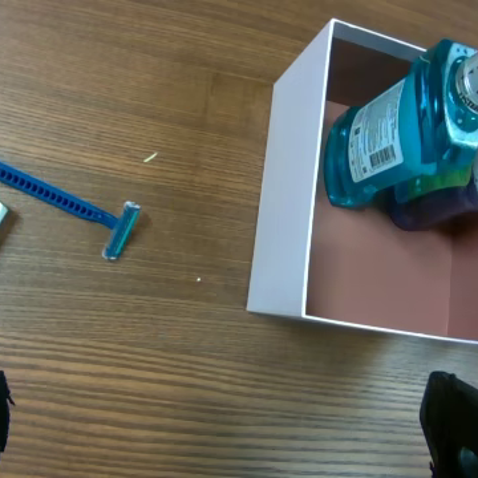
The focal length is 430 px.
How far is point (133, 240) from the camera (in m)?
0.313
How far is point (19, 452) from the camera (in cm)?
27.6
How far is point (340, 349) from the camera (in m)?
0.344
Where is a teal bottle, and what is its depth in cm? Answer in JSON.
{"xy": [404, 138], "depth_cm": 26.1}
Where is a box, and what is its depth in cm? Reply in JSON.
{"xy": [457, 286], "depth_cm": 37.3}
